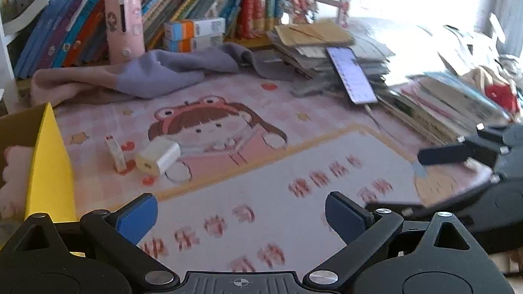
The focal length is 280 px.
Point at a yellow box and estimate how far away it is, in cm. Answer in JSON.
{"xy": [49, 165], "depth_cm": 23.5}
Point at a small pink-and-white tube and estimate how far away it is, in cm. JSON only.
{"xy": [115, 152], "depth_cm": 35.2}
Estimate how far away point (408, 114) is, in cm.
51.2
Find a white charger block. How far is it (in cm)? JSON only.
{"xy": [158, 158], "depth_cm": 35.2}
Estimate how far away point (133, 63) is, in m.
0.516
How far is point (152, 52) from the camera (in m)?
0.545
